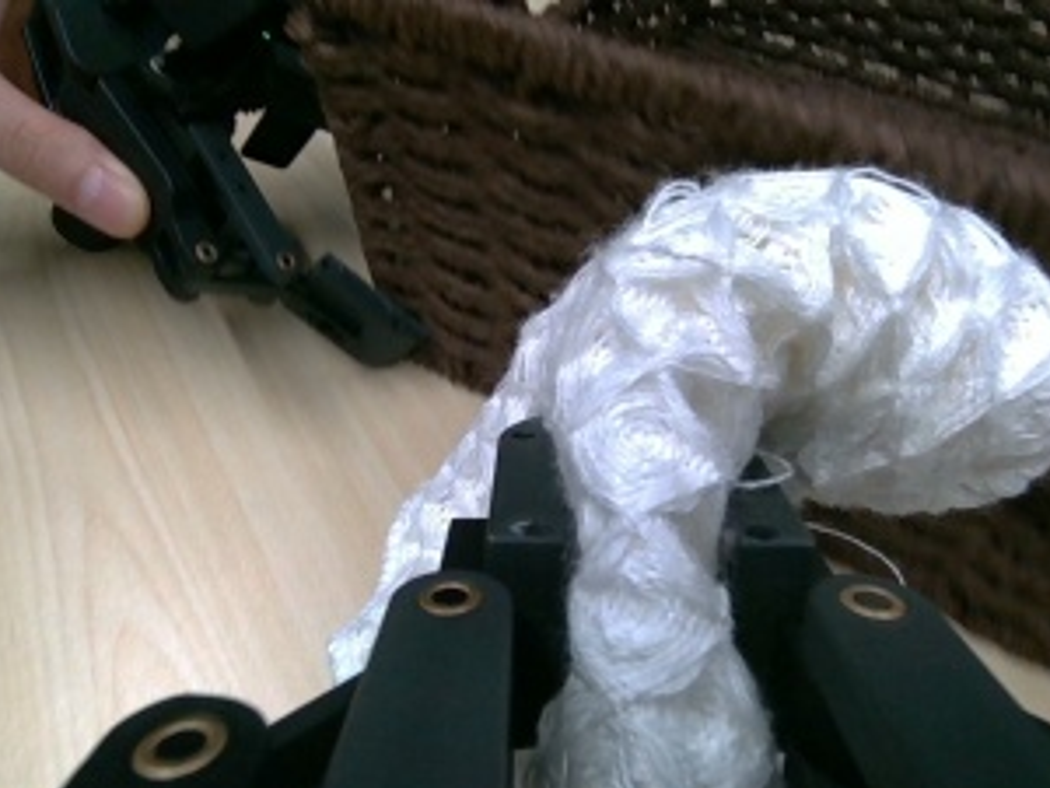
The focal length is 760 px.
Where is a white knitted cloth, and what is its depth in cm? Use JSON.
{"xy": [806, 320], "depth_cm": 8.4}
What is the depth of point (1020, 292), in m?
0.085
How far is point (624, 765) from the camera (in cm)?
7.2
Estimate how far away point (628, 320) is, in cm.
8.6
